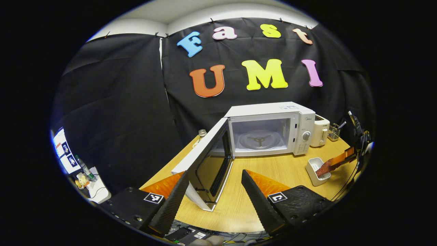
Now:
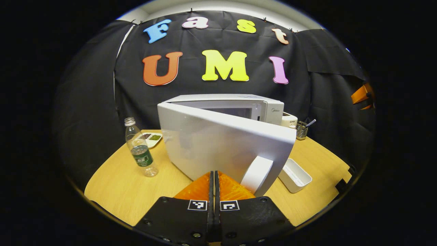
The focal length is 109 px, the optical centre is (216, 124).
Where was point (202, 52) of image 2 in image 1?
[242, 63]
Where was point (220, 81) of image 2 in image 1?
[262, 90]
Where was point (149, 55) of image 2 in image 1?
[194, 69]
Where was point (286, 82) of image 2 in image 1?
[321, 84]
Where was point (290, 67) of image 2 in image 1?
[322, 68]
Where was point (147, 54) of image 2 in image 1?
[192, 68]
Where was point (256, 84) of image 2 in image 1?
[295, 90]
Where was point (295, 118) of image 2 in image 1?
[328, 122]
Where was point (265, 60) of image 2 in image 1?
[299, 65]
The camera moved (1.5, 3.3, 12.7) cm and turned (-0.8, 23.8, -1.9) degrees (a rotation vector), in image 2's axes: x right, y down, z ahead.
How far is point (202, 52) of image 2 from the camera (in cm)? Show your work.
In image 1: (242, 63)
Lens distortion: too large to triangulate
Estimated depth ~ 63.2 cm
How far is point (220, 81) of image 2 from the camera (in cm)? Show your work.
In image 1: (262, 90)
Lens distortion: too large to triangulate
Estimated depth ~ 73.1 cm
